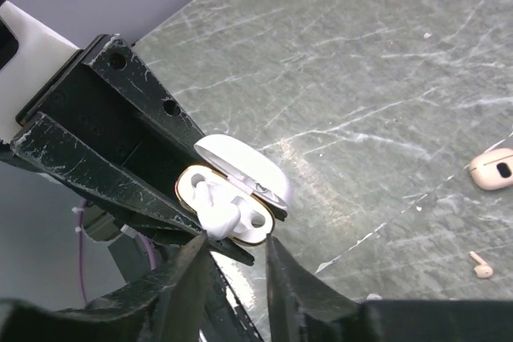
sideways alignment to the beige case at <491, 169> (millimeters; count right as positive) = 290
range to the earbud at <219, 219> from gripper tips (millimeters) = 13
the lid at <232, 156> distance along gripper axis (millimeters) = 32
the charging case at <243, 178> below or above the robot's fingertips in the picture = above
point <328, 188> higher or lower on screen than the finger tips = higher
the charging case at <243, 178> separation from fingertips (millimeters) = 32
